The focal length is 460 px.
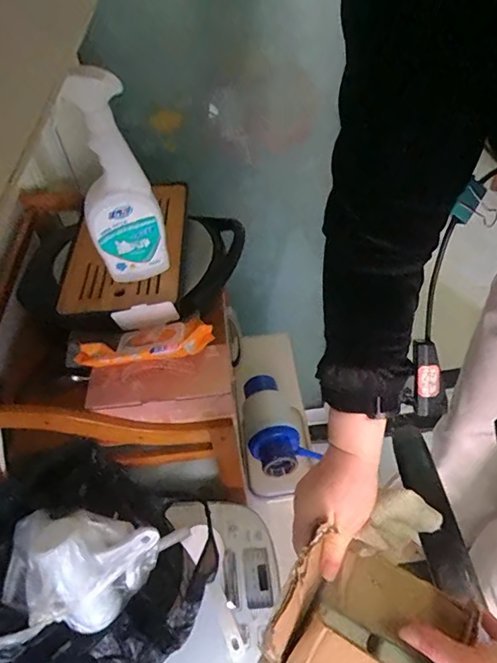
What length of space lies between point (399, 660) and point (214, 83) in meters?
1.17

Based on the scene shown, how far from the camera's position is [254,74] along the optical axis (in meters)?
1.21

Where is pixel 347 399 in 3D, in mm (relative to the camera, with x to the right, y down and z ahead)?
(88, 60, 405)

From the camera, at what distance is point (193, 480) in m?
0.80

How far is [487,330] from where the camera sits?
1.836 ft

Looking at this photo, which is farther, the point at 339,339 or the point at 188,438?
the point at 188,438

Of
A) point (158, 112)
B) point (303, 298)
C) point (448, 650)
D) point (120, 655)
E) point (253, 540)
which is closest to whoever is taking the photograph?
point (448, 650)

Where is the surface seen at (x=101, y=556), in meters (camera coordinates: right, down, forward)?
(-0.185, 0.283, 0.578)

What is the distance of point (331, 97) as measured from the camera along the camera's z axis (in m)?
1.14

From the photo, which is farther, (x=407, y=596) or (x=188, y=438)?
(x=188, y=438)

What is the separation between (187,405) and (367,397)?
1.029ft

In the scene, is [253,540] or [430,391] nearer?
[430,391]

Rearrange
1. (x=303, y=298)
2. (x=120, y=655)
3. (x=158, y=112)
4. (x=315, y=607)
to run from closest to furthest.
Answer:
(x=315, y=607) < (x=120, y=655) < (x=158, y=112) < (x=303, y=298)

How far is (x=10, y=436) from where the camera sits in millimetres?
669

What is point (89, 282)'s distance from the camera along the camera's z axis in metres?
0.72

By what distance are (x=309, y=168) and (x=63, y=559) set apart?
4.130 feet

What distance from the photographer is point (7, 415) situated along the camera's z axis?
583 mm

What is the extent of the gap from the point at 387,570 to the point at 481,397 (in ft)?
0.91

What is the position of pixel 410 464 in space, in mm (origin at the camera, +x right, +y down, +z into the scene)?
(214, 175, 597)

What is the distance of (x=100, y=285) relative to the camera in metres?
0.72

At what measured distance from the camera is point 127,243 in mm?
660

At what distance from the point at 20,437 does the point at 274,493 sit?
45.8cm

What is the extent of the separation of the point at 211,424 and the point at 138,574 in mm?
215
